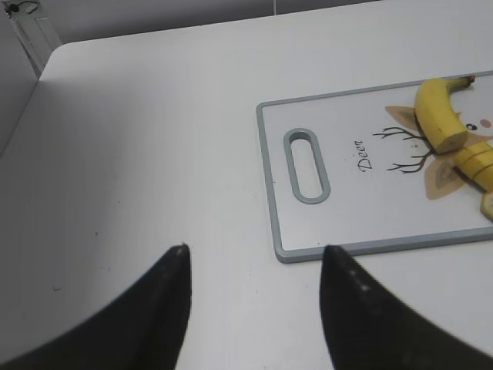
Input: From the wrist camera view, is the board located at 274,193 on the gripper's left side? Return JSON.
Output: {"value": false}
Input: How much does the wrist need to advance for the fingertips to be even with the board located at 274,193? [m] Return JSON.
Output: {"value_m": 0.272}
